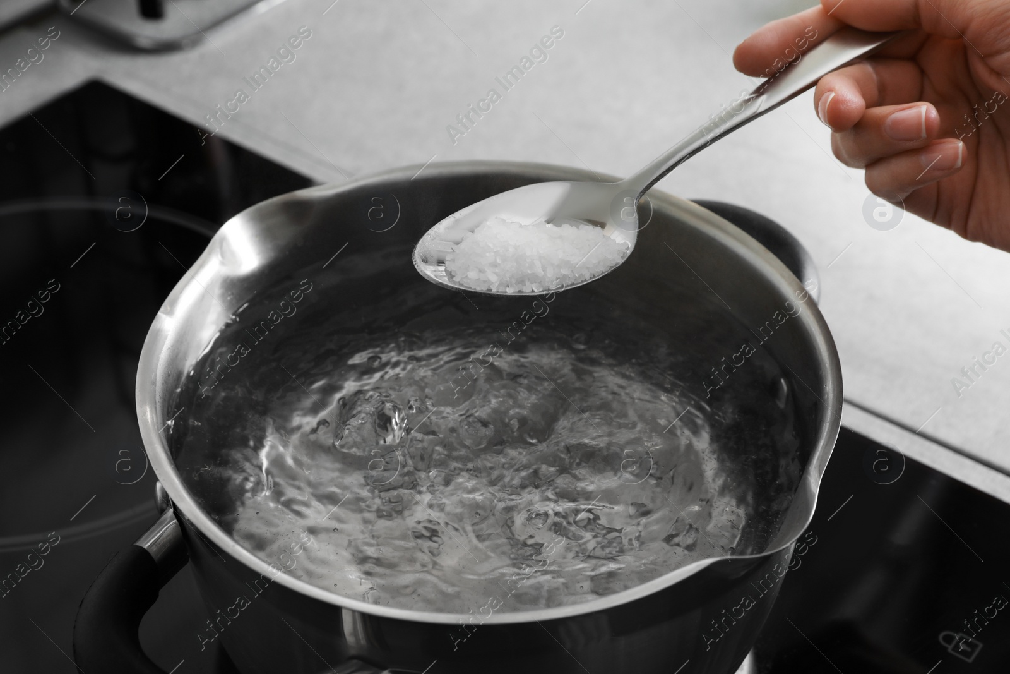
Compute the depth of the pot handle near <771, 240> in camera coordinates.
Approximately 0.46 meters.

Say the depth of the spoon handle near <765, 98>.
Approximately 0.43 meters.

